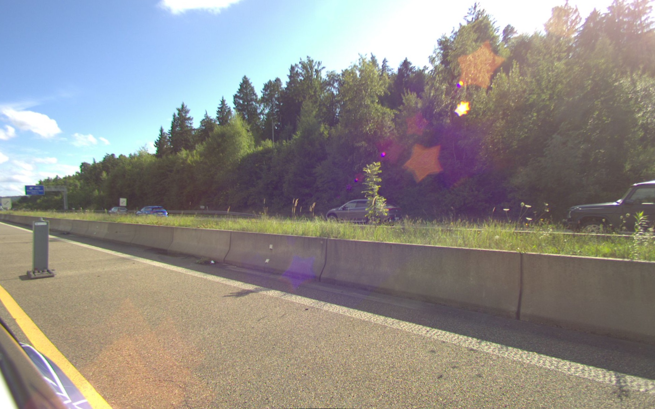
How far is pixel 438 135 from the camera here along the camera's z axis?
26.4 meters

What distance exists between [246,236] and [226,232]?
1031 mm

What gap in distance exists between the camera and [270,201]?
41.9 m

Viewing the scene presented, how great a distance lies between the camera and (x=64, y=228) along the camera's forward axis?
22.3 m

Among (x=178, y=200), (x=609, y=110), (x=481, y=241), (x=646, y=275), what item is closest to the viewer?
(x=646, y=275)

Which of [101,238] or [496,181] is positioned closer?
[101,238]

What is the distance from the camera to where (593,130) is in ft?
68.6

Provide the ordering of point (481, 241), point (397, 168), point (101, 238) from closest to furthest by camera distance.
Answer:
point (481, 241) < point (101, 238) < point (397, 168)

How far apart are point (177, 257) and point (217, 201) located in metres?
42.4

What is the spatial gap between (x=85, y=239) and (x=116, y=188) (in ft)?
222

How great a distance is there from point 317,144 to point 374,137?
8271 mm

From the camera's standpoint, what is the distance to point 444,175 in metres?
28.4

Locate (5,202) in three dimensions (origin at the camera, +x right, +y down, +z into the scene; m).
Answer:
(-53.67, -0.20, 57.73)

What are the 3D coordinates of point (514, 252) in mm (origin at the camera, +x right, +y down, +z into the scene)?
(2593, 642, 4602)

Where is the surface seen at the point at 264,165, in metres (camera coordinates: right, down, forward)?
(-7.97, -5.02, 46.95)

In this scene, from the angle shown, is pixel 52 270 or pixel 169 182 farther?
pixel 169 182

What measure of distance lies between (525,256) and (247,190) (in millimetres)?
44543

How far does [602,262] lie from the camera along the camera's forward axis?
398 cm

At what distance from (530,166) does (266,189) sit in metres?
28.1

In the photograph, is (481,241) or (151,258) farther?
(151,258)

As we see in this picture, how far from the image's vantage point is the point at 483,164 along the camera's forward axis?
1077 inches

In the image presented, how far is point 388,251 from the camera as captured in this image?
5888 mm

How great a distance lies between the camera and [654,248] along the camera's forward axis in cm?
414
